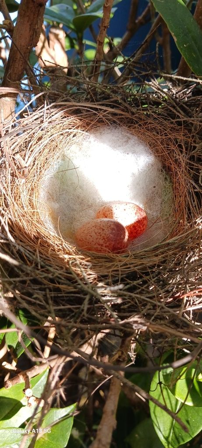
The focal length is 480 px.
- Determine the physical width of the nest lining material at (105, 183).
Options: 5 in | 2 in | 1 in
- 2 in
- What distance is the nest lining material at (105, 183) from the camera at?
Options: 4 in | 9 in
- 9 in
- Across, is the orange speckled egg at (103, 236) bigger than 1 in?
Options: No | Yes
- No
